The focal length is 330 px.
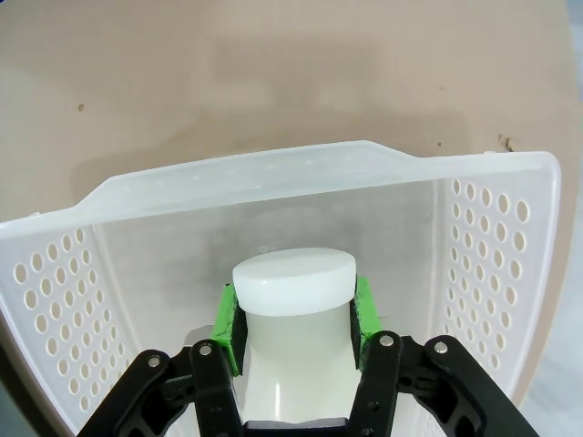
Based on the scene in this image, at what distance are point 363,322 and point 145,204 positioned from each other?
0.09 m

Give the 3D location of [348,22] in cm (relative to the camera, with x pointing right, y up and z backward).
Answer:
(2.8, 10.0, -13.9)

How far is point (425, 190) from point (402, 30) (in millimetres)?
86

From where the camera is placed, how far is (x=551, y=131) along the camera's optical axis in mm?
160

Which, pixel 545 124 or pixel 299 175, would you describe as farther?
pixel 545 124

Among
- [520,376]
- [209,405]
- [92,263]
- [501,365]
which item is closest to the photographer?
[209,405]

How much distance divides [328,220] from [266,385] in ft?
0.28

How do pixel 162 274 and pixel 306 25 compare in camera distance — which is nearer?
pixel 306 25

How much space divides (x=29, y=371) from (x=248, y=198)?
0.876ft

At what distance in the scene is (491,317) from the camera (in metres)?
0.13

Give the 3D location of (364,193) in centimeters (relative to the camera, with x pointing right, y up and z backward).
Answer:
(3.7, 1.7, -16.4)

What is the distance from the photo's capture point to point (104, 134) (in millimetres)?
147

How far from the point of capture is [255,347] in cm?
13.1

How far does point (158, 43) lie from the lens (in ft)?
0.45

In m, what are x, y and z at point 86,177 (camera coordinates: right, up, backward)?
(-0.110, 0.027, -0.153)

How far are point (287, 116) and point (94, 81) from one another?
0.10 meters

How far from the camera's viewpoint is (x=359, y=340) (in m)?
0.12

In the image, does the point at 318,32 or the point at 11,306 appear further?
the point at 318,32

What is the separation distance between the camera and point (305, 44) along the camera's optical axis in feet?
0.47

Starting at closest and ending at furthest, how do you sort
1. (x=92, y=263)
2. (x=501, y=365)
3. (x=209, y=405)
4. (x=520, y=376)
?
(x=209, y=405)
(x=501, y=365)
(x=92, y=263)
(x=520, y=376)

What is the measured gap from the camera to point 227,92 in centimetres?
14.7

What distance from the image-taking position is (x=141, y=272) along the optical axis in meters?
0.17

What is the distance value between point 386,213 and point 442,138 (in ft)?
0.17
